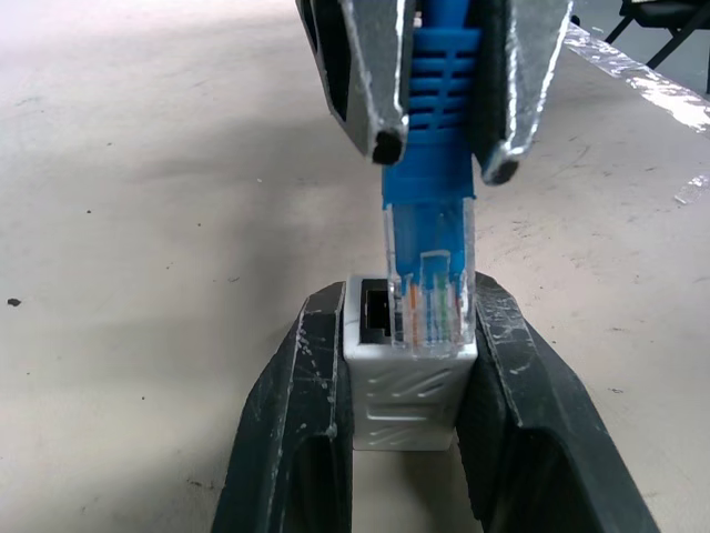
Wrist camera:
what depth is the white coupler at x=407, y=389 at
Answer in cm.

around 7.3 centimetres

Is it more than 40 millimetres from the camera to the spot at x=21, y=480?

yes

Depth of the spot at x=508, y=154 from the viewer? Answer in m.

around 0.055 metres

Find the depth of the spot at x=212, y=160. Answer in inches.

around 6.2 inches

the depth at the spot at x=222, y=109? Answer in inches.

around 7.3 inches

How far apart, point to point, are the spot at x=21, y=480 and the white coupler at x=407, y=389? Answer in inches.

around 3.0 inches

